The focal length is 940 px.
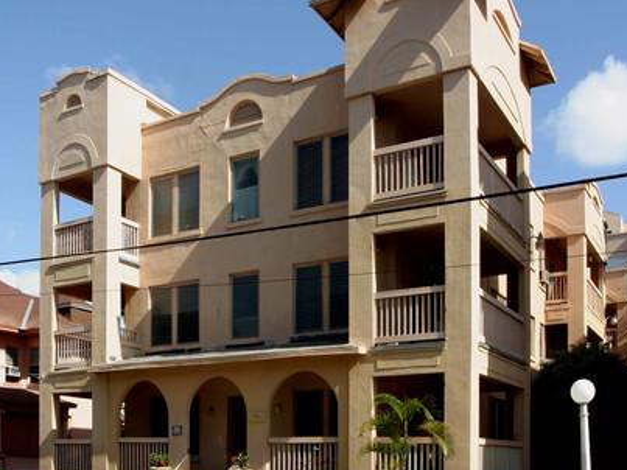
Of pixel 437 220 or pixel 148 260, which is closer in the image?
pixel 437 220

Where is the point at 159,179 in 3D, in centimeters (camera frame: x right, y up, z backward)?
(-435, 156, -2622)

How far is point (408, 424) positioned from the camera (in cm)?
2000

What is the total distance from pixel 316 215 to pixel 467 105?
16.5 ft

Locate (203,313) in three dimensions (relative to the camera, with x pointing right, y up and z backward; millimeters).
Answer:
(-2940, -2092, -24756)

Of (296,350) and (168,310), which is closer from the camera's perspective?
(296,350)

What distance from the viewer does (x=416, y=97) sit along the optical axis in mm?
21697

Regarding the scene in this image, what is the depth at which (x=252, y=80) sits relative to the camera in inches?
970

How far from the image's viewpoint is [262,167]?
2400 centimetres

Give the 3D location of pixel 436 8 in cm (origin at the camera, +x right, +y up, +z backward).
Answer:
(260, 481, -2022)

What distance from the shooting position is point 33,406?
32.7 meters

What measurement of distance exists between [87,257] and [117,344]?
102 inches

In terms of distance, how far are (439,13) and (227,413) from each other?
37.3 ft

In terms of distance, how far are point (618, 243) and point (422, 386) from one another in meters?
29.4

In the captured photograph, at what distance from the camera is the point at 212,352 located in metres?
23.7

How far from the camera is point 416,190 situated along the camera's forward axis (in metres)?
20.0

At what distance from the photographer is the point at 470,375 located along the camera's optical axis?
18835mm

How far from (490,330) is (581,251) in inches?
421

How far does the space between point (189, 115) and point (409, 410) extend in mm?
11022

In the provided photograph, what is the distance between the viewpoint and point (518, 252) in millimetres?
23677
